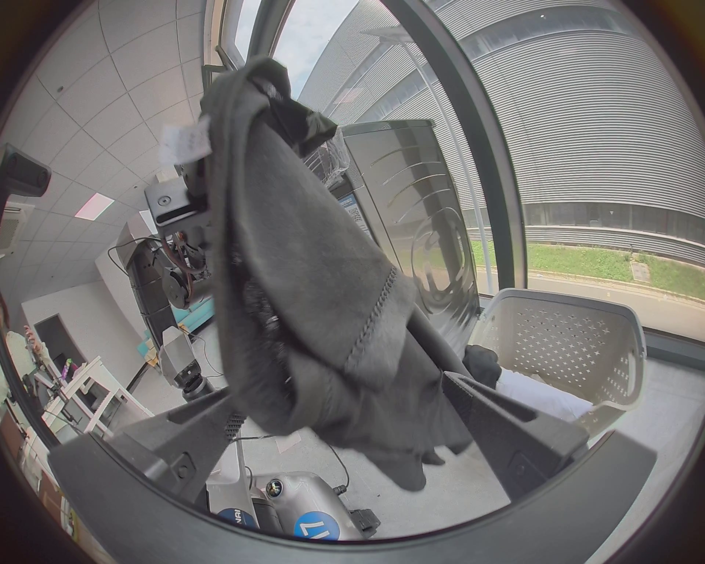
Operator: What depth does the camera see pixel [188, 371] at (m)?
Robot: Approx. 0.336 meters
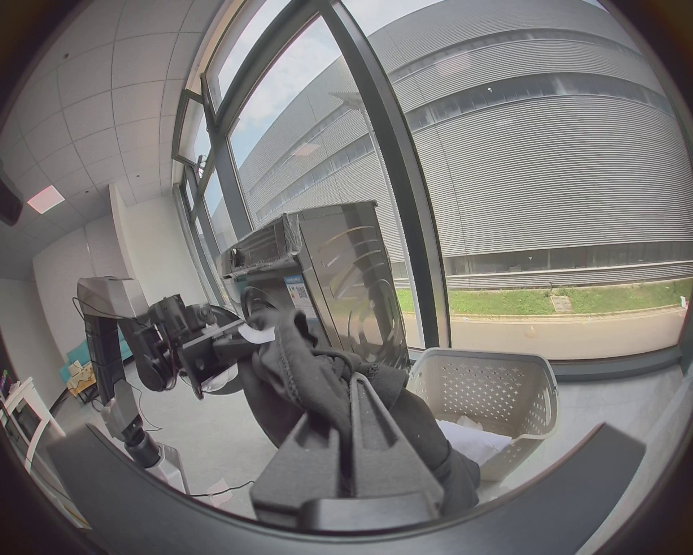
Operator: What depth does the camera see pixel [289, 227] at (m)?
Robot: Approx. 0.340 meters
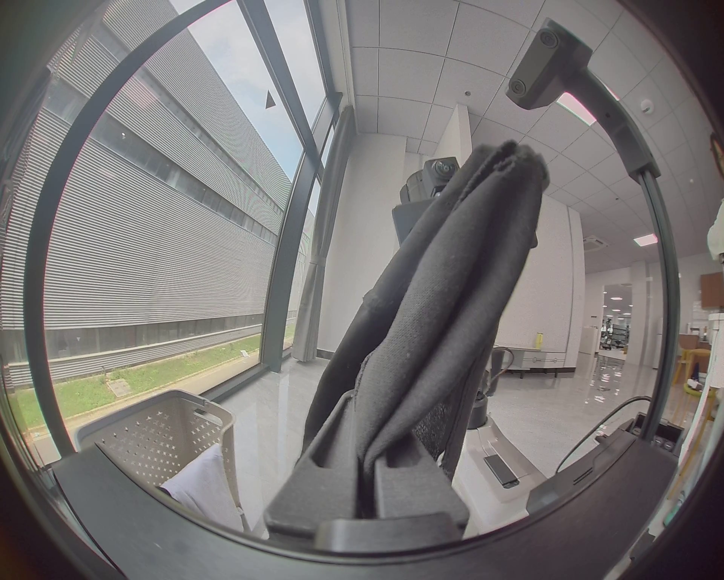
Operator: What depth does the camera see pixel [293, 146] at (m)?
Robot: Approx. 1.334 meters
